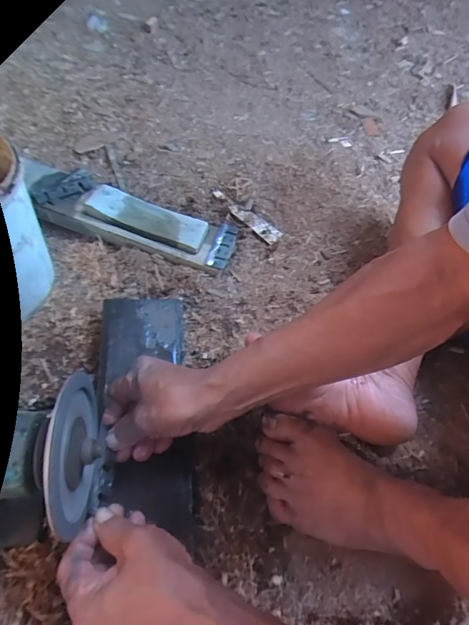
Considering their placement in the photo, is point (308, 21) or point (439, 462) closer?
point (439, 462)

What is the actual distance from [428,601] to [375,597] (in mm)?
56

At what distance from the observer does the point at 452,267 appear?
0.959ft

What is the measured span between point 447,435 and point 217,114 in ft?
2.343

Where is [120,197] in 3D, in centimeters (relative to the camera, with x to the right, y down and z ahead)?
(-16.8, -17.0, 59.2)

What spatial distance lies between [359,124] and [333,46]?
0.306m

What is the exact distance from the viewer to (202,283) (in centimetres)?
56.0

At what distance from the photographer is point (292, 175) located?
0.730m

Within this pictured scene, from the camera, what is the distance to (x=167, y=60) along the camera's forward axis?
3.104ft

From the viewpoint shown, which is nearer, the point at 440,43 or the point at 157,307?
the point at 157,307

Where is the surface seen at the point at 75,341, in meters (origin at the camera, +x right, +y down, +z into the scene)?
(-0.203, 0.037, 0.514)

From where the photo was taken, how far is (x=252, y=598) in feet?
1.274

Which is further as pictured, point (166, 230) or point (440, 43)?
point (440, 43)

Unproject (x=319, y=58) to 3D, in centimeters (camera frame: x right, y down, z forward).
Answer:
(20.2, -60.1, 95.3)

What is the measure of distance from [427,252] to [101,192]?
46.4cm

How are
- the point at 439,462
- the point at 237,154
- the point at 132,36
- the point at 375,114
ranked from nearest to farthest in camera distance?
the point at 439,462 < the point at 237,154 < the point at 375,114 < the point at 132,36

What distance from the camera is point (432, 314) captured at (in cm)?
30.9

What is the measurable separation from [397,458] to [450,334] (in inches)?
8.41

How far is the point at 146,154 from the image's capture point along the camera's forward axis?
726mm

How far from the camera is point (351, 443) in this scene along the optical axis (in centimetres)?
46.0

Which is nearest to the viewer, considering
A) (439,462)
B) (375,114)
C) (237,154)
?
(439,462)

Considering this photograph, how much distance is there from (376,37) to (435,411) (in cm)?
94.4

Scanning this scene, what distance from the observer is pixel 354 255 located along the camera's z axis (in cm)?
64.2
